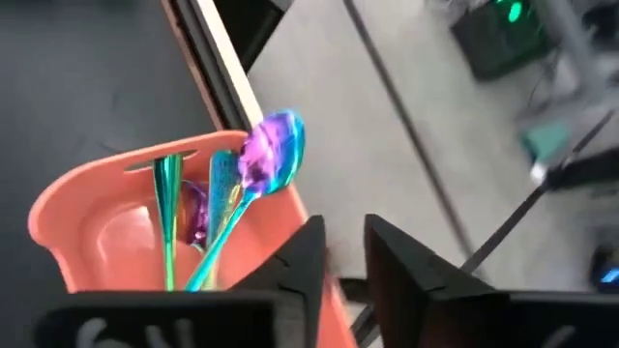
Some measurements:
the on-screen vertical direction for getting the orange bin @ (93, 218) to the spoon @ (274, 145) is up
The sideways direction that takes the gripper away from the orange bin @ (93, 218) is right.
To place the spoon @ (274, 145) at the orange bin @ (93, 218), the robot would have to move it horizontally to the left in the image.
